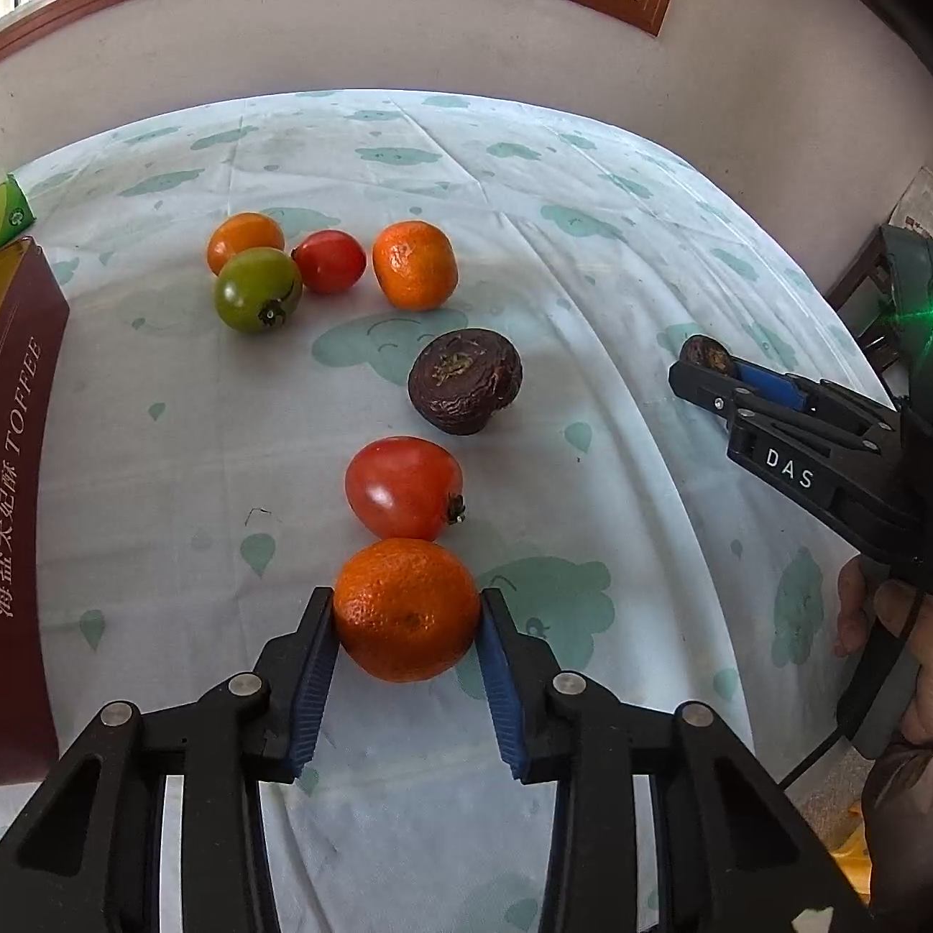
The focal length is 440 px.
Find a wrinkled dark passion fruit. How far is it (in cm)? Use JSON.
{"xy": [463, 391], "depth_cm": 13.9}
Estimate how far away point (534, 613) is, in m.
0.132
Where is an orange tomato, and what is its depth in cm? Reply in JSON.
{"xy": [244, 240], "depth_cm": 16.4}
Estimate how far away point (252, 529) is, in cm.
13.4
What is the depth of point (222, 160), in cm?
25.7
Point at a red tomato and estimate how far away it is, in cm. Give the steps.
Position in the image: (402, 488)
Edge pixels: (344, 488), (462, 488)
Apparent size = 462 - 344 = 118 px
True size ≈ 3.4 cm
Depth = focal length · true size / apparent size = 440 · 3.4 / 118 = 12.7 cm
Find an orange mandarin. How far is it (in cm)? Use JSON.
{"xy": [406, 617], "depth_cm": 10.0}
